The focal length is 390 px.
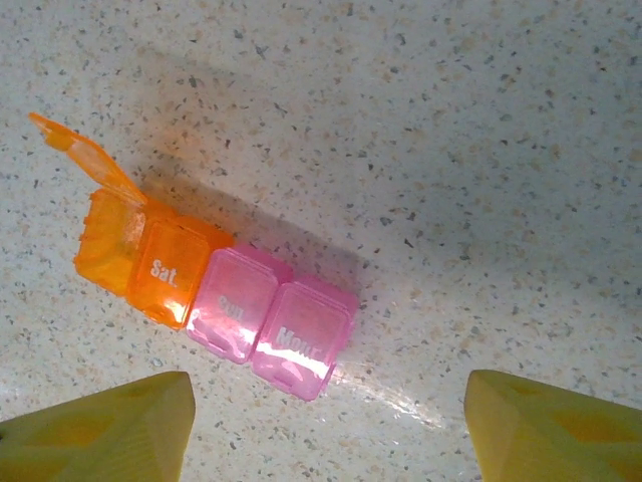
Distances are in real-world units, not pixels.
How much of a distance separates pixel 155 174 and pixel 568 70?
0.162 metres

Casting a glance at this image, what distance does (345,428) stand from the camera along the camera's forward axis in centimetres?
16.4

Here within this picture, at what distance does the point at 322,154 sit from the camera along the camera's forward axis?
0.152 meters

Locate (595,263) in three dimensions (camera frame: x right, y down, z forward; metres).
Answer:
(0.094, 0.006, 0.133)

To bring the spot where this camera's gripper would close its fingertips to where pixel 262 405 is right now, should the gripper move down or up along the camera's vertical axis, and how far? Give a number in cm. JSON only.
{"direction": "down", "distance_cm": 3.6}

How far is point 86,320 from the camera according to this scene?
19.1 cm

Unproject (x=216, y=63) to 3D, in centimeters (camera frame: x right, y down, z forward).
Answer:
(-4.3, -7.3, 15.8)

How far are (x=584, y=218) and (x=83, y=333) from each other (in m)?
0.223

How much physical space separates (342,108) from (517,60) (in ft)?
0.202

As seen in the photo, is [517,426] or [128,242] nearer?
[517,426]

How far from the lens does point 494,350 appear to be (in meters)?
0.145

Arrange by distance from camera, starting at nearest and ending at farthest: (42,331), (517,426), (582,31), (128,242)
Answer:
(517,426) < (582,31) < (128,242) < (42,331)

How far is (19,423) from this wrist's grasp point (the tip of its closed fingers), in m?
0.060

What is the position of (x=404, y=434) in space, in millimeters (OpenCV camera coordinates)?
(33, 76, 158)

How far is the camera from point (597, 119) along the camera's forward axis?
128 millimetres

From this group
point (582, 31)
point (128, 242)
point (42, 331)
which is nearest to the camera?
point (582, 31)

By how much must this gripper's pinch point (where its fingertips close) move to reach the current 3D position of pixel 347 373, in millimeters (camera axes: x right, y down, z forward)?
(9, 18, 68)

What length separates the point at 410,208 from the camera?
0.480 feet

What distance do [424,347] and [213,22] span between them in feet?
0.504

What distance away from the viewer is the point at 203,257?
5.74 inches

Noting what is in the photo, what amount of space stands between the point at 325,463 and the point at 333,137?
5.38 inches

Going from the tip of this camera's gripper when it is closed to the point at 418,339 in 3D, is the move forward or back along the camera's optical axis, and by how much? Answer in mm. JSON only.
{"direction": "forward", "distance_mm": 59}

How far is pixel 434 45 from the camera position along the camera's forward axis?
0.137 metres

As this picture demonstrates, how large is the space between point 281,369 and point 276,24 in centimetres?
13.0

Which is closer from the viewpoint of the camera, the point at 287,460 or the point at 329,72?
the point at 329,72

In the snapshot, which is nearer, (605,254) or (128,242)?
(605,254)

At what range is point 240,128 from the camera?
0.522 feet
